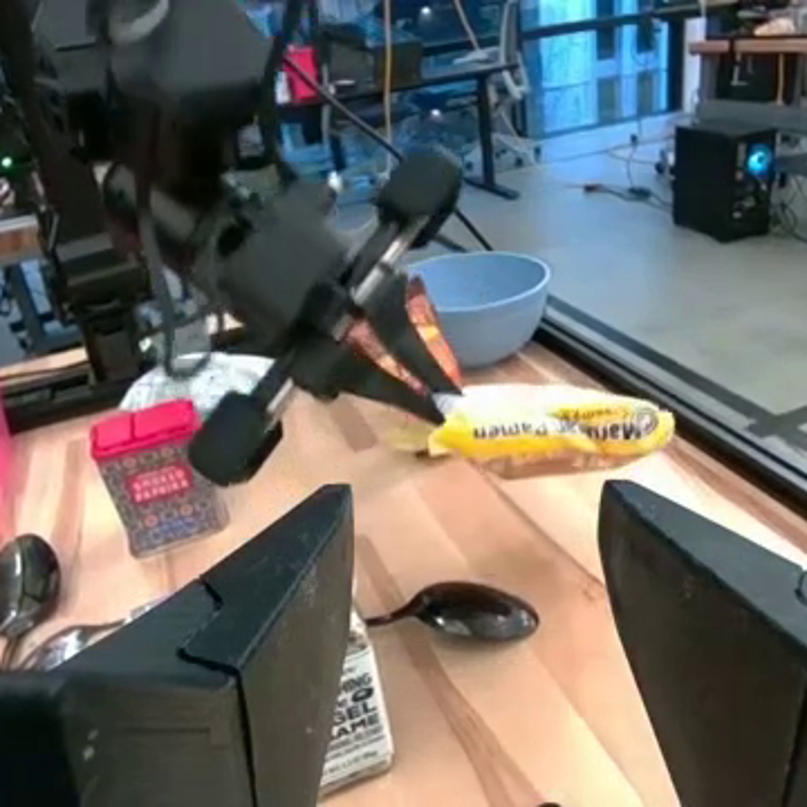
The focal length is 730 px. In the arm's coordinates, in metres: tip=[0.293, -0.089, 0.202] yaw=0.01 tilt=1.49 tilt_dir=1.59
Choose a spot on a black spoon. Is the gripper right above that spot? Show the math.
Black spoon: at (467, 608)
Spot straight below the gripper: below the picture
Error right in the picture ≈ -0.019 m
Error up in the picture ≈ 0.198 m
Picture right, in the arm's axes = (cos(yaw), sin(yaw)) = (cos(0.01), sin(0.01)) = (1.000, 0.010)
Picture up, in the arm's axes = (-sin(yaw), cos(yaw)) = (-0.010, 1.000)
Move = error right × picture right + error up × picture up = -0.019 × (1.000, 0.010) + 0.198 × (-0.010, 1.000) = (-0.021, 0.198) m
Goal = tip + move = (0.293, -0.089) + (-0.021, 0.198) = (0.272, 0.109) m
Distance to move = √((-0.021)² + 0.198²) = 0.199 m
Lined up (within 0.02 m)? 0.199 ≥ 0.02, so no
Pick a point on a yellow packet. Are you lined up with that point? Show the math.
Yellow packet: at (532, 429)
Spot straight below the gripper: below the picture
Error right in the picture ≈ 0.024 m
Error up in the picture ≈ 0.206 m
Picture right, in the arm's axes = (cos(yaw), sin(yaw)) = (cos(0.01), sin(0.01)) = (1.000, 0.010)
Picture up, in the arm's axes = (-sin(yaw), cos(yaw)) = (-0.010, 1.000)
Move = error right × picture right + error up × picture up = 0.024 × (1.000, 0.010) + 0.206 × (-0.010, 1.000) = (0.022, 0.206) m
Goal = tip + move = (0.293, -0.089) + (0.022, 0.206) = (0.315, 0.117) m
Distance to move = √(0.022² + 0.206²) = 0.207 m
Lined up (within 0.02 m)? 0.207 ≥ 0.02, so no
